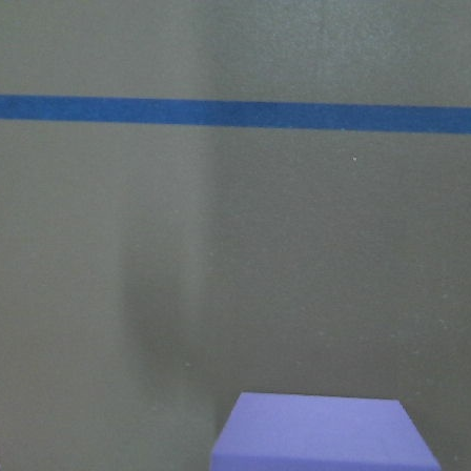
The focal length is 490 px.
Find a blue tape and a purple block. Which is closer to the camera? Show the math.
Blue tape: pixel (145, 110), depth: about 19.5 cm
Purple block: pixel (288, 449), depth: about 12.1 cm
Depths: 12.1 < 19.5
Answer: purple block
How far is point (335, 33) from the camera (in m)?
0.19
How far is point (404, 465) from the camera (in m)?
0.12
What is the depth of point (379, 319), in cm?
18.8
